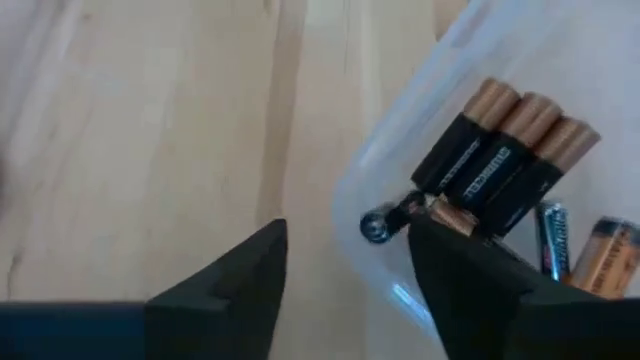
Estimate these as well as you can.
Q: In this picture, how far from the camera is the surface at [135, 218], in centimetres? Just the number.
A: 12.1
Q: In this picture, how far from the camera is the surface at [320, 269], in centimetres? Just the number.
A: 12.9
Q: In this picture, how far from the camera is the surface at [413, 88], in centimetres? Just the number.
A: 16.8
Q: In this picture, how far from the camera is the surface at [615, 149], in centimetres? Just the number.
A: 18.3
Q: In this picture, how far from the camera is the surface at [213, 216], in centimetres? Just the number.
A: 12.7
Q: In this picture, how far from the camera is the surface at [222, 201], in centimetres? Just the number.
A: 12.9
